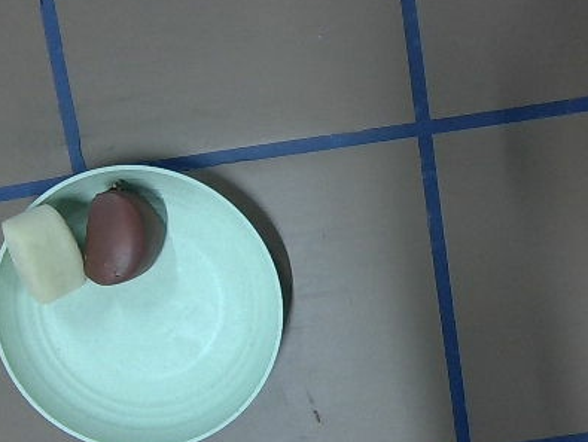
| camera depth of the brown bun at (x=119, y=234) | 45.7cm |
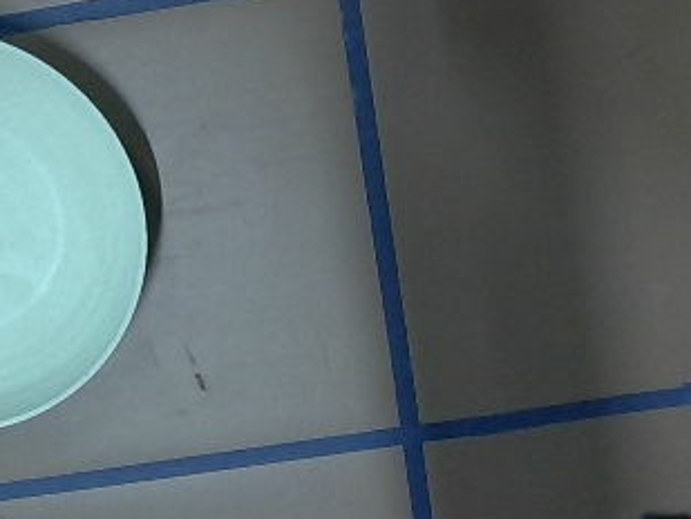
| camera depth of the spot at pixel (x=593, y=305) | 54.2cm |
